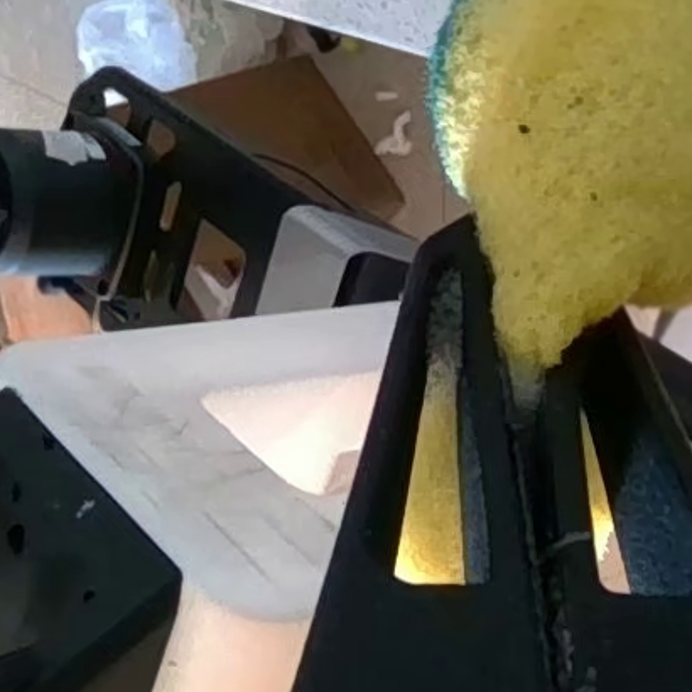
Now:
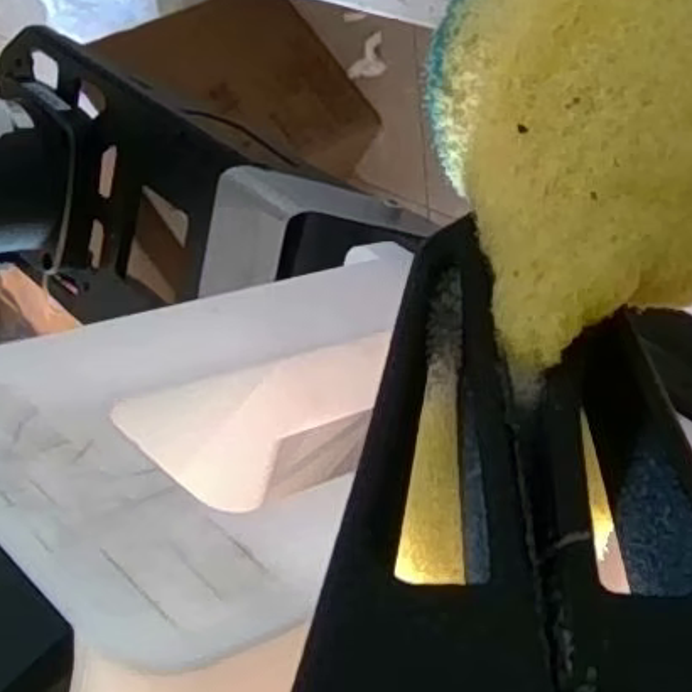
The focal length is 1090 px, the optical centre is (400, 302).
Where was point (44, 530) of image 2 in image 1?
[150, 490]
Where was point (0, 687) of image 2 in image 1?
[113, 622]
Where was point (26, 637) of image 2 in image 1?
[137, 579]
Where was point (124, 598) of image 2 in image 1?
[225, 553]
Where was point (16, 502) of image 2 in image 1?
[124, 463]
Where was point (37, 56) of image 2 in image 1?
[110, 95]
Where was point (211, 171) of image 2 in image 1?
[275, 209]
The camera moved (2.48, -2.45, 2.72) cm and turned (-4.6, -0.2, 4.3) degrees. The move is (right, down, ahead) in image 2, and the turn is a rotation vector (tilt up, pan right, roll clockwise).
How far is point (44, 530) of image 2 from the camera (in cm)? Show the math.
In image 1: (150, 490)
Lens distortion: small
Corrected for the turn = (150, 490) rotated by (4.6, 0.2, -4.3) degrees = (168, 419)
Disparity in x = 168 − 44 = 124 px
Pixels from centre = 168 − 400 = -232 px
Depth = (focal length × move right − pixels from centre × move ahead) ÷ disparity = (1090 × 2.48 − (-232) × 2.72) ÷ 124 = (2703.2 − (-631.04)) ÷ 124 = 3334.24 ÷ 124 = 26.9 cm
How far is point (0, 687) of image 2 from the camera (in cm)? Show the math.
In image 1: (113, 622)
Lens distortion: small
Corrected for the turn = (113, 622) rotated by (4.6, 0.2, -4.3) degrees = (144, 549)
Disparity in x = 144 − 0 = 144 px
Pixels from centre = 144 − 400 = -256 px
Depth = (focal length × move right − pixels from centre × move ahead) ÷ disparity = (1090 × 2.48 − (-256) × 2.72) ÷ 144 = (2703.2 − (-696.32)) ÷ 144 = 3399.52 ÷ 144 = 23.6 cm
